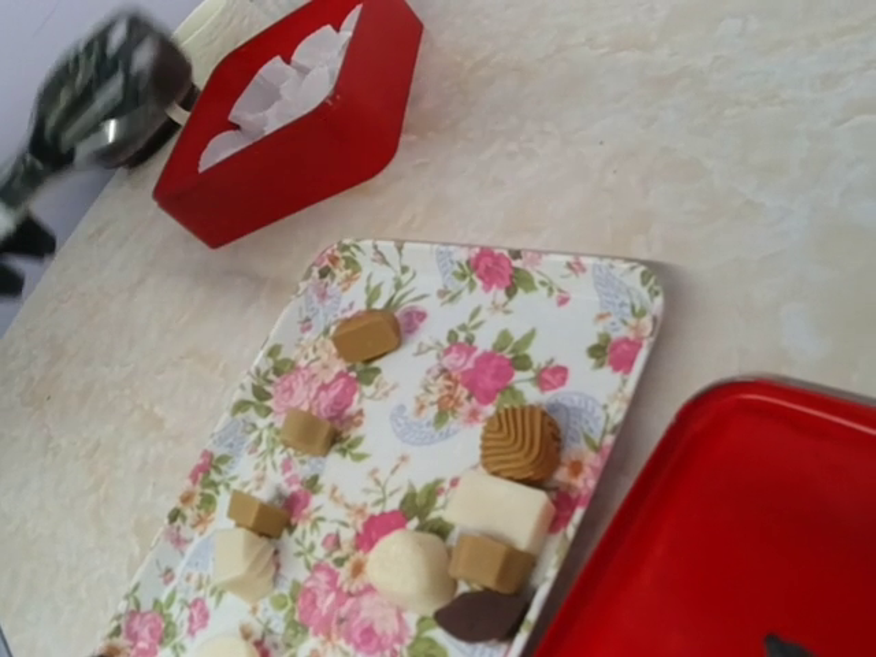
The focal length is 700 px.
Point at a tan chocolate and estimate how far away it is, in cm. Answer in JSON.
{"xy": [485, 561], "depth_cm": 22.1}
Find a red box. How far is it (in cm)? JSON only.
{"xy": [338, 144], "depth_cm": 41.4}
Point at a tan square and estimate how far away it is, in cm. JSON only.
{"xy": [251, 513], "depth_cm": 29.8}
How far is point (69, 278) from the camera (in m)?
0.69
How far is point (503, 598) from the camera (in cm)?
22.0
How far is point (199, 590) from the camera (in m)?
0.32
